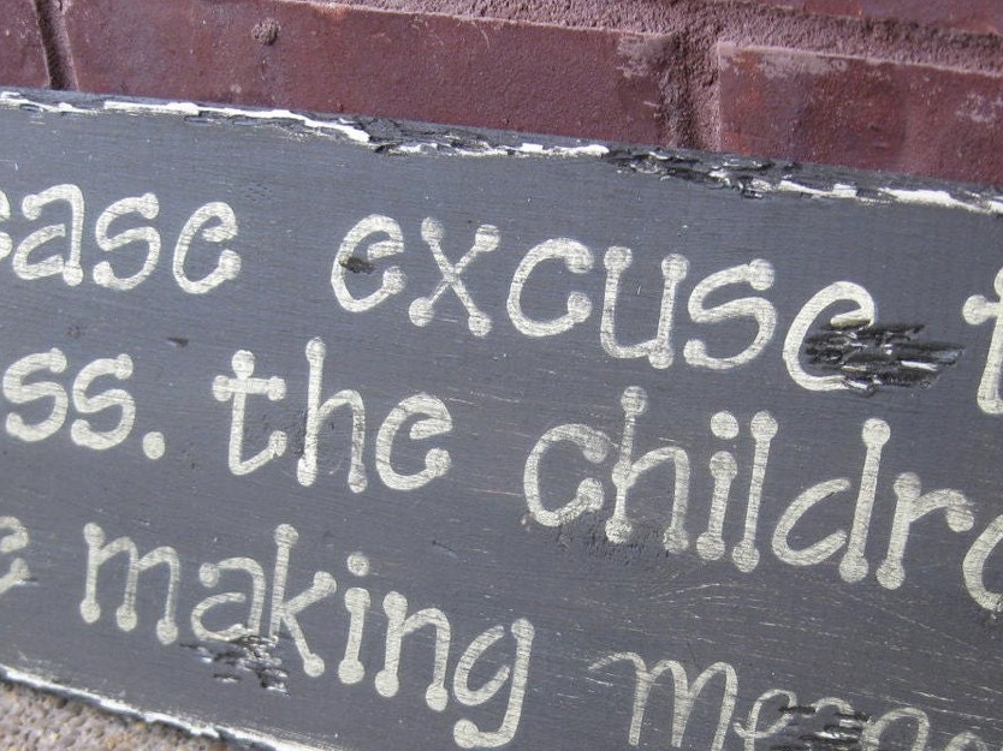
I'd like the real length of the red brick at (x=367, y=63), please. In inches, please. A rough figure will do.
8 in
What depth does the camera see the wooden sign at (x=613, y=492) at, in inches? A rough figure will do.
26 in
